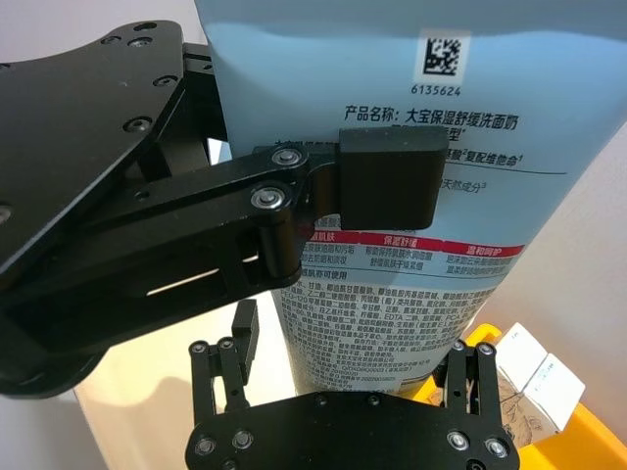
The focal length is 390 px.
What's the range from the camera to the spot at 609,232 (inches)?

Estimated at 11.8 inches.

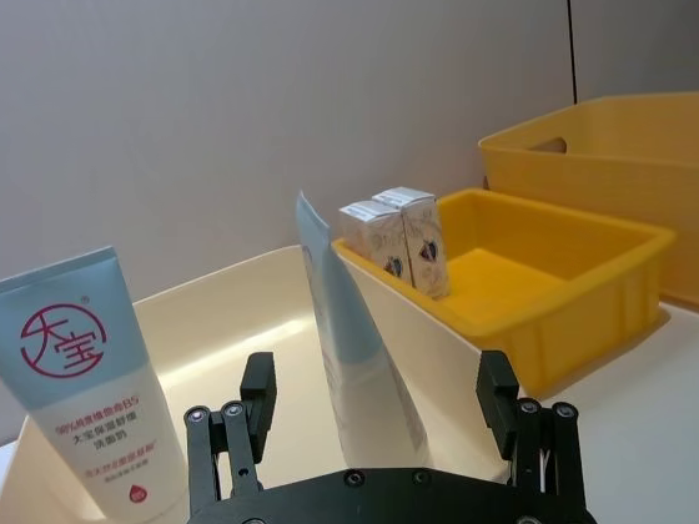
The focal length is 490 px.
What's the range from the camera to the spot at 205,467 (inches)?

Estimated at 5.7 inches.

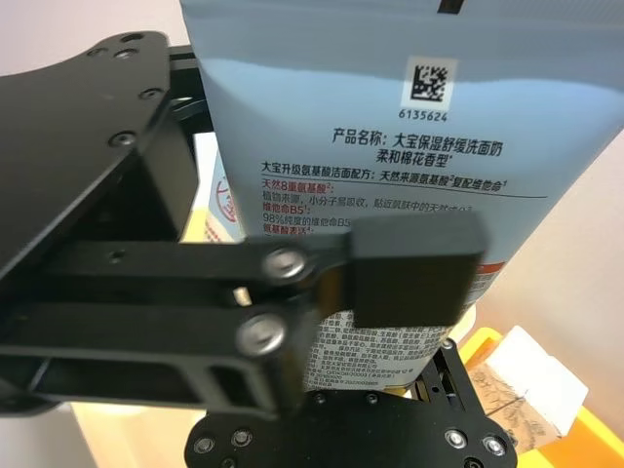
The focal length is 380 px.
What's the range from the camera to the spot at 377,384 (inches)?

Estimated at 4.7 inches.

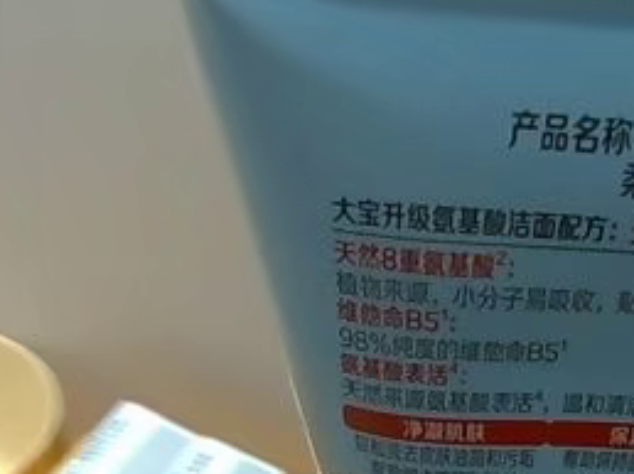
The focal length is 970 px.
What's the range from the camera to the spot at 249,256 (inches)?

Estimated at 14.8 inches.

